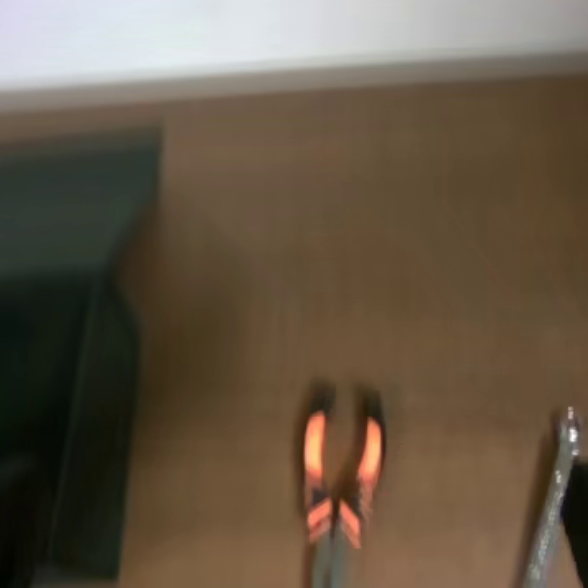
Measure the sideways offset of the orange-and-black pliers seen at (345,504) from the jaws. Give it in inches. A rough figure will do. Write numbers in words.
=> Right one inch.
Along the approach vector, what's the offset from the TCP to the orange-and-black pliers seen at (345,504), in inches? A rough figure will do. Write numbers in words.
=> Seven inches.
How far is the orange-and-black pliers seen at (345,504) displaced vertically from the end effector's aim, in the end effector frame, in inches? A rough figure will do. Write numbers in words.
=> Down eight inches.
